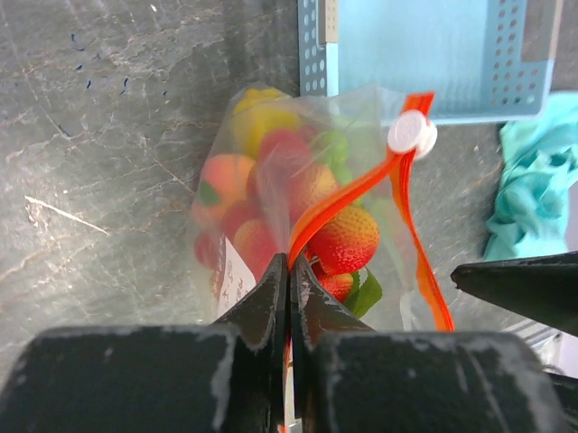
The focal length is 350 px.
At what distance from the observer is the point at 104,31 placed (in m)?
0.28

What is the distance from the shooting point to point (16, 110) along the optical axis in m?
0.27

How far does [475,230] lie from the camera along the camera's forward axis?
0.53 metres

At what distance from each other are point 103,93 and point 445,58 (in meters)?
0.38

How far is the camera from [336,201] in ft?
0.44

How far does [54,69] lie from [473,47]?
1.513 ft

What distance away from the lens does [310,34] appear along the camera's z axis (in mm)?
320

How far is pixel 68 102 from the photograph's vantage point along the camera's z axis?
28.0cm

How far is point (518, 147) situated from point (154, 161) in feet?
1.59

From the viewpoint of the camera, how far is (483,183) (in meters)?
0.51

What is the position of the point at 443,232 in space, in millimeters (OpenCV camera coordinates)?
(211, 23, 497)

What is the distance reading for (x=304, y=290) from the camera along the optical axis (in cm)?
10.3

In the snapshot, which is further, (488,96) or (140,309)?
(488,96)

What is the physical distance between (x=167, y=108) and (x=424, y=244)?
0.37m

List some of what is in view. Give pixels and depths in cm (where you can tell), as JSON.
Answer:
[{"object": "white slider", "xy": [412, 133], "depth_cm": 12.4}, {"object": "red-orange zipper", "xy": [347, 192]}]

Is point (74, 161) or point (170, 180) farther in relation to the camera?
point (170, 180)

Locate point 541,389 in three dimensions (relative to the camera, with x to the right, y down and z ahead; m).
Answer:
(0.021, 0.015, 0.030)

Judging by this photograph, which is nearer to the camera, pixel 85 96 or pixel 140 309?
pixel 85 96
